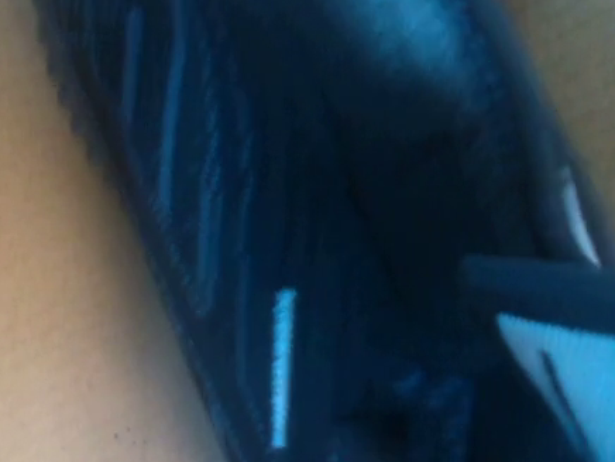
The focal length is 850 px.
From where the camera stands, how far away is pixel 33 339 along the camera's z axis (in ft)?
0.653

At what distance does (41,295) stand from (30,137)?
3.9 centimetres

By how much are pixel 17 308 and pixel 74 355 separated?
0.057 ft

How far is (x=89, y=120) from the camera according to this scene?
210 mm

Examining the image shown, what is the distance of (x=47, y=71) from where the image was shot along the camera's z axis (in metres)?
0.211

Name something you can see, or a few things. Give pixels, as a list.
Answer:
- shoe [274,211]
- white tongue tag [614,407]

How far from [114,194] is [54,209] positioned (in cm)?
1.6

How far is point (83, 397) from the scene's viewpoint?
0.660ft

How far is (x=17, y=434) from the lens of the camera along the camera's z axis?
19.4 cm

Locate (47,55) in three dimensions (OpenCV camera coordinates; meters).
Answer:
(-0.065, -0.044, 0.211)

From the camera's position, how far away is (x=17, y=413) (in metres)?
0.195

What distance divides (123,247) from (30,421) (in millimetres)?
48

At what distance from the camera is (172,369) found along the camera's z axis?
210 millimetres

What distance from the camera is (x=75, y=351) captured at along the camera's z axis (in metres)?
0.202

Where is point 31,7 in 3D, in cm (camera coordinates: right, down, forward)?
(-6.9, -5.6, 21.2)
